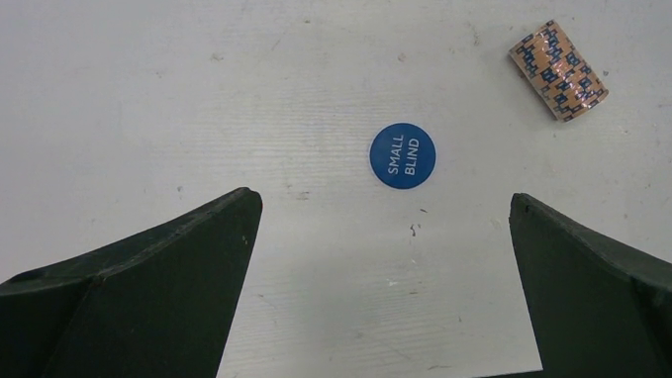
Give your best guess for how wide the blue disc located at [401, 146] is.
Answer: Somewhere near 4.9 cm.
How far does the camera sit from the blue disc located at [401, 146]?
Answer: I'd estimate 32.1 cm.
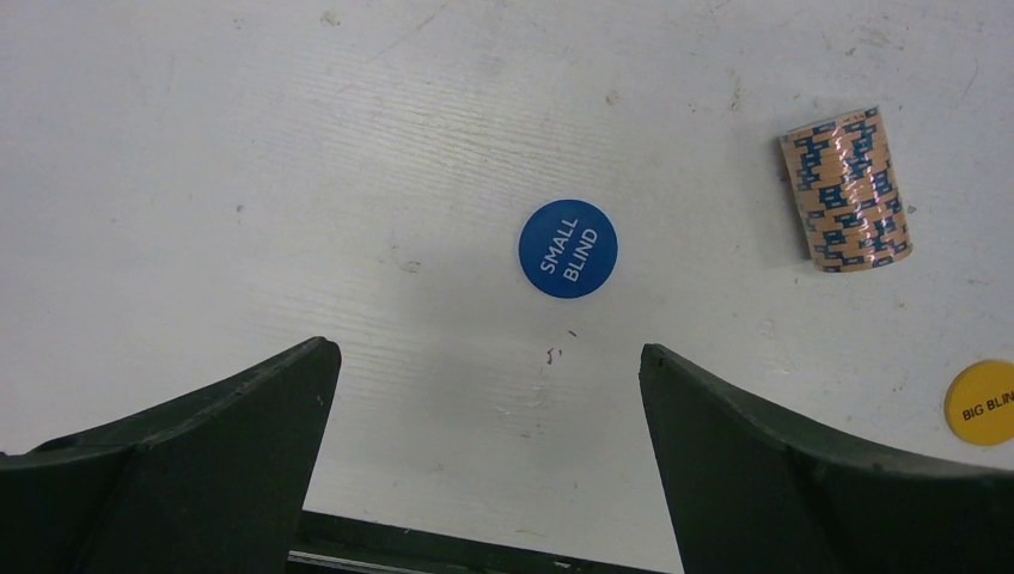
How far does the camera sit from the blue disc located at [568, 245]?
Answer: I'd estimate 25.7 cm.
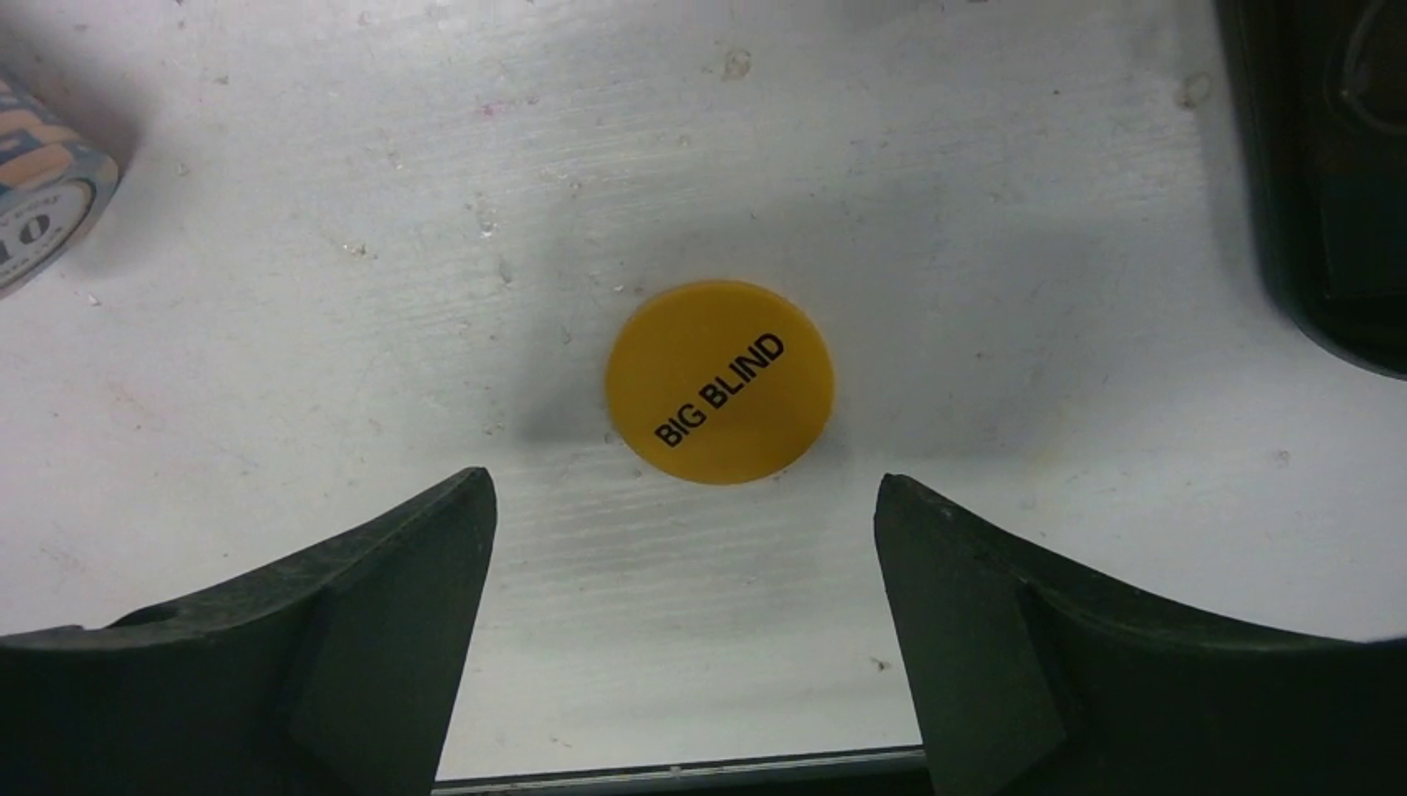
How far does the camera sit from the yellow disc located at [720, 377]?
Answer: I'd estimate 15.0 cm.
